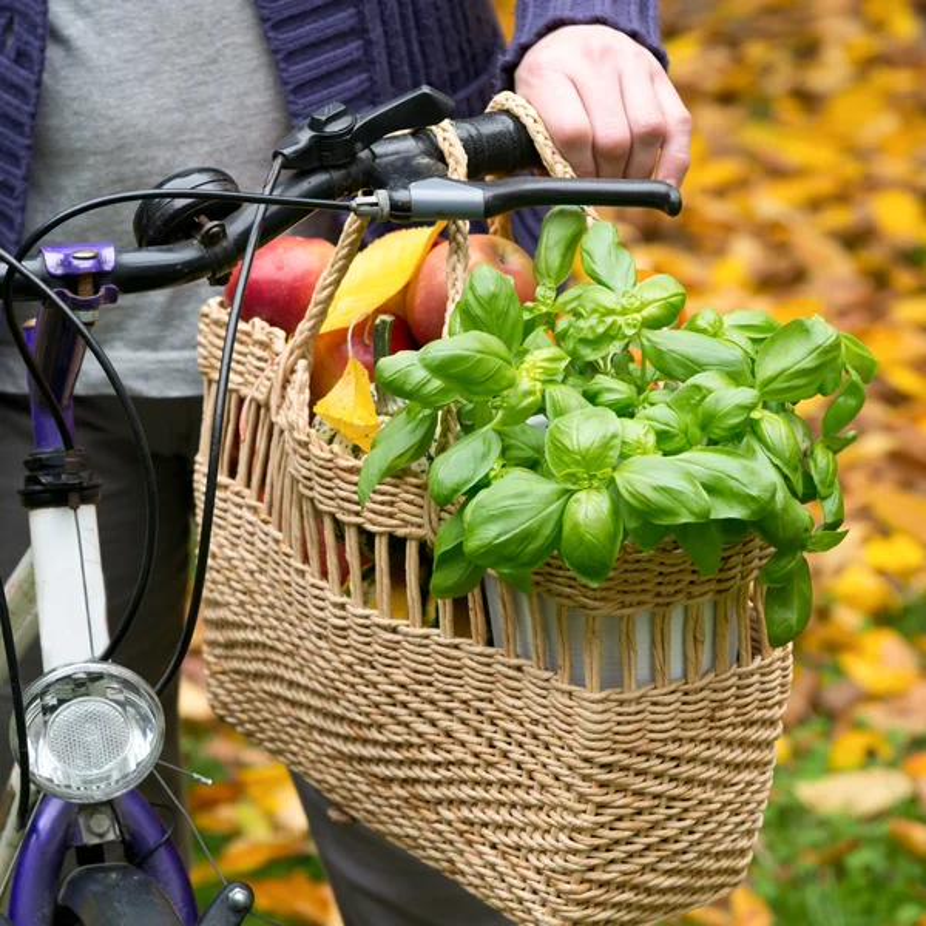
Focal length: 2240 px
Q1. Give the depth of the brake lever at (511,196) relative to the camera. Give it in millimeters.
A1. 1163mm, roughly.

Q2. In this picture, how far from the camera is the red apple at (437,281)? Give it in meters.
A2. Looks like 1.264m.

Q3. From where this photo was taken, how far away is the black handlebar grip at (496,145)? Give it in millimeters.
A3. It's 1252mm away.

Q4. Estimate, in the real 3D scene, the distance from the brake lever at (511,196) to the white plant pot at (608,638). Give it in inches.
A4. Straight line: 9.2in.

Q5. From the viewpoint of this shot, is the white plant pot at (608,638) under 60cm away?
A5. no

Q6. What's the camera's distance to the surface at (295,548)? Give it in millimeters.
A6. 1250mm from the camera.

